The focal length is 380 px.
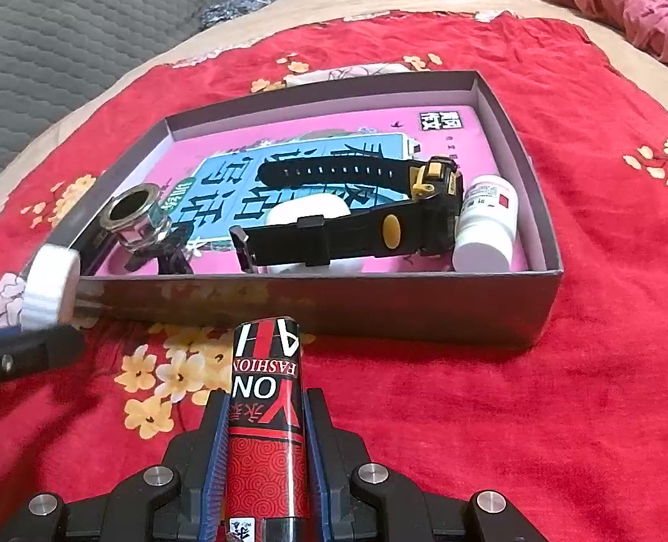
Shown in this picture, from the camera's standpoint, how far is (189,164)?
1.018ft

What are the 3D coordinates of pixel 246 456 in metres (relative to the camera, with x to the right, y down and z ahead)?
(-0.023, 0.051, 0.096)

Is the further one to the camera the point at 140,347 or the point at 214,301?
the point at 140,347

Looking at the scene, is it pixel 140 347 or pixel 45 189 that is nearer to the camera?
pixel 140 347

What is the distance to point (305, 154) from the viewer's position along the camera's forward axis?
0.27m

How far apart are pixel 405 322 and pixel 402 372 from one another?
0.064ft

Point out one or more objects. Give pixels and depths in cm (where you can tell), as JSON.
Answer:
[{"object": "lighter", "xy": [267, 423], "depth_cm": 10.2}, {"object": "small white bottle", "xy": [484, 223], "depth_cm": 14.9}, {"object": "smooth white earbud case", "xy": [305, 208]}]

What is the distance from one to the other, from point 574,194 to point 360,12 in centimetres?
74.9

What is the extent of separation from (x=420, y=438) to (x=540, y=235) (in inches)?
3.73

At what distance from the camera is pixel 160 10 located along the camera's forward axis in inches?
39.16

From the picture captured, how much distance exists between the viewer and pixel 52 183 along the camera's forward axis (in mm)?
370

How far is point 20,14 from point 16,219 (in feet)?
2.41

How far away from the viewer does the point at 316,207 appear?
187 millimetres

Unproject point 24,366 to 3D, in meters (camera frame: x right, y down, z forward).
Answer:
(-0.117, 0.035, 0.109)

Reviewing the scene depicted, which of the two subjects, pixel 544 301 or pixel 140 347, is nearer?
pixel 544 301

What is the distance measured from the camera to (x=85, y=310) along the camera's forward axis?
202 mm

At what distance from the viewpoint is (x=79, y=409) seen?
157mm

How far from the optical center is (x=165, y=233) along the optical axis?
0.22 metres
